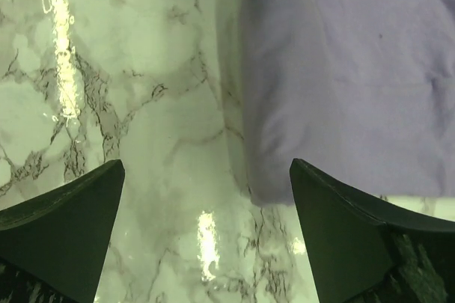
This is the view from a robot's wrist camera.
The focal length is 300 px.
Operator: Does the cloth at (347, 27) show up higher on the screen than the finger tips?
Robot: yes
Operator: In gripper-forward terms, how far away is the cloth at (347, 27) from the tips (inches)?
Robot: 6.0
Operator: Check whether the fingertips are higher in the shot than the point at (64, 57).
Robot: no
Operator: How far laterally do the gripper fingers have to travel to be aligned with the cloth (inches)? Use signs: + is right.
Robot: 4.8
